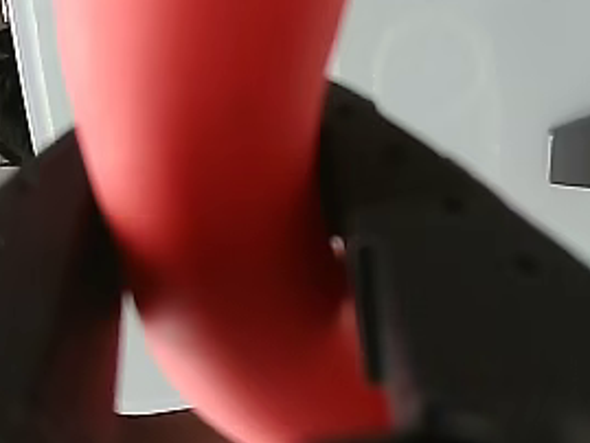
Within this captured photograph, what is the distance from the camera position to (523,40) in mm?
550

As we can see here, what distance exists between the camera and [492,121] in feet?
1.871

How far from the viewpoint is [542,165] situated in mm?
589

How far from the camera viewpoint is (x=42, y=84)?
1.654ft

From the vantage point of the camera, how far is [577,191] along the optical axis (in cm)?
60.3

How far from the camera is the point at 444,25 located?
1.765 ft
